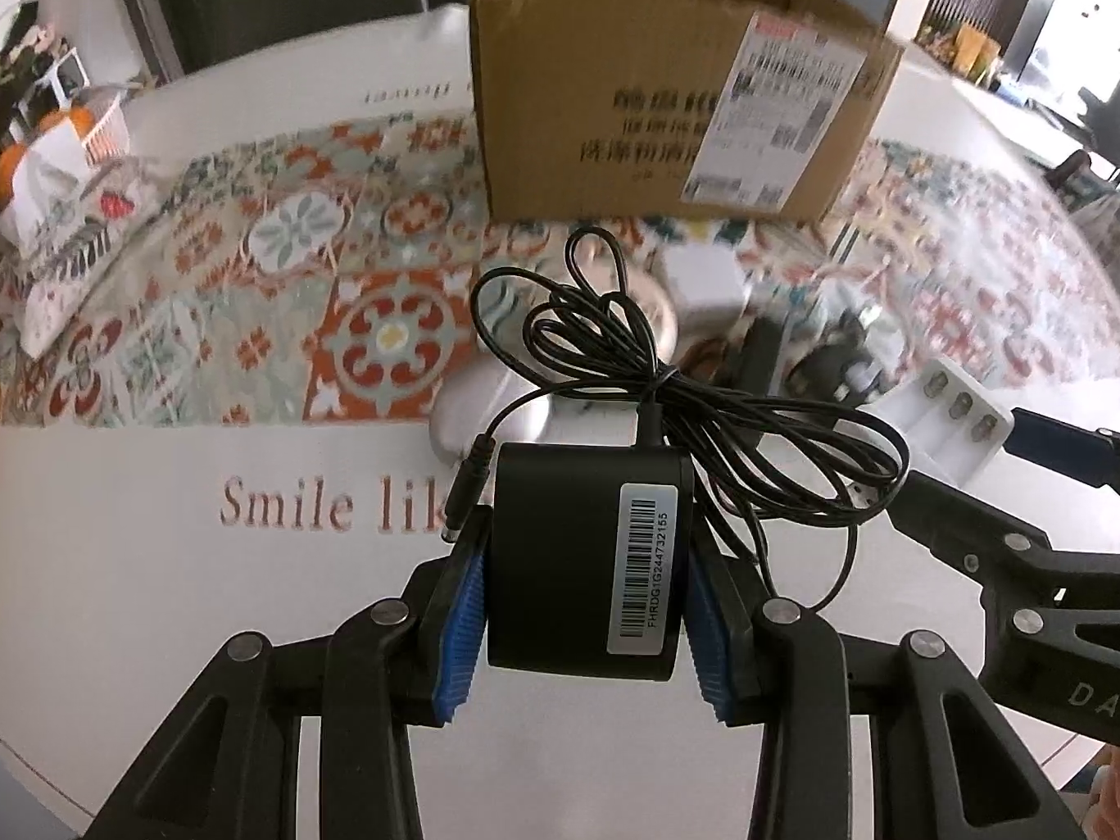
If this picture were rotated 90 degrees counterclockwise, which of the white plug block located at (705, 279) or the black power adapter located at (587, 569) would be further left?
1. the white plug block 2. the black power adapter
1
Does the black power adapter fail to be nearer the lens than the white plug block located at (705, 279)?
1. no 2. yes
1
Viewed upside down, would the white plug block located at (705, 279) look higher in the photo than the black power adapter?
1. no 2. yes
1
